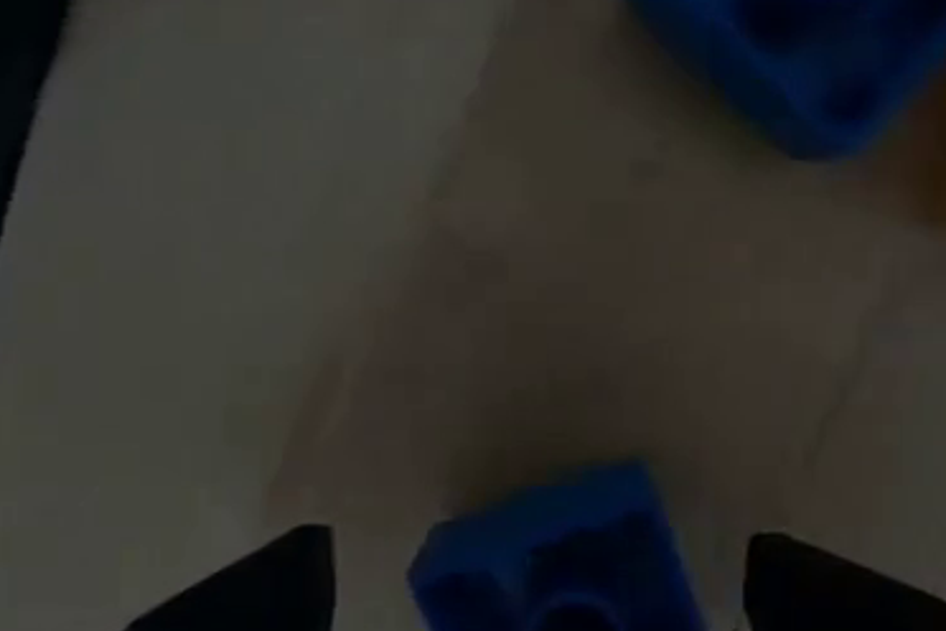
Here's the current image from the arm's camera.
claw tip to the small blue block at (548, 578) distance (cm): 0.8
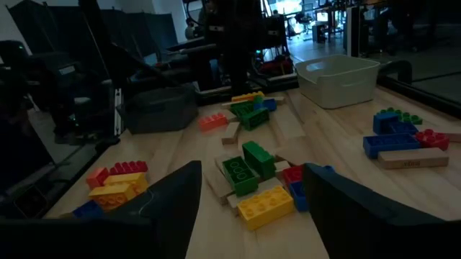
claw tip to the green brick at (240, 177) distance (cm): 21.1
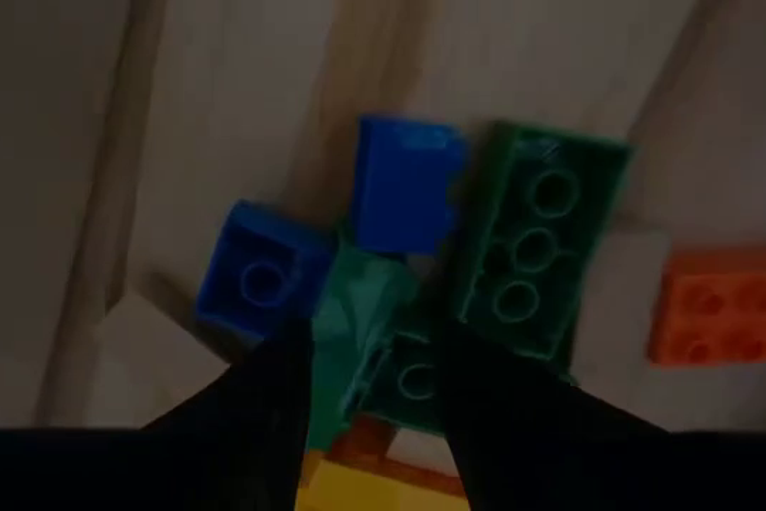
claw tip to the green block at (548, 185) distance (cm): 6.5
